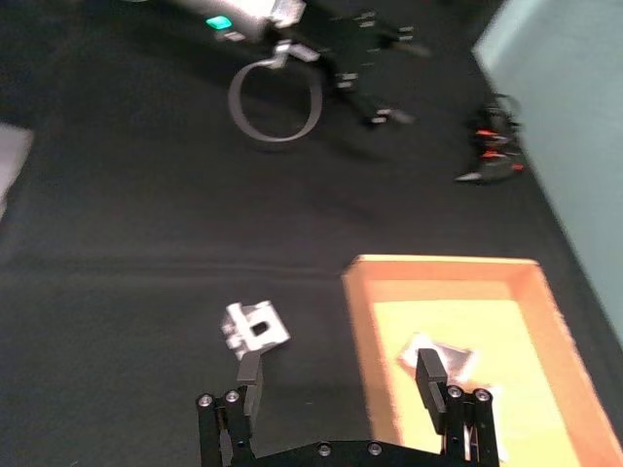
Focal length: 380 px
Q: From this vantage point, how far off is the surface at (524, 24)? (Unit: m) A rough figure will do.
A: 0.93 m
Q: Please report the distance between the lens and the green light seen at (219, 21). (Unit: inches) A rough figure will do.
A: 12 in
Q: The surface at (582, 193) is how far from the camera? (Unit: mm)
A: 759 mm
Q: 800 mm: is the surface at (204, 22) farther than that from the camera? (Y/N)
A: N
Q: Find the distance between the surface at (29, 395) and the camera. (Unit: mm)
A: 233 mm
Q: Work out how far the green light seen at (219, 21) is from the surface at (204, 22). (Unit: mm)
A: 180 mm
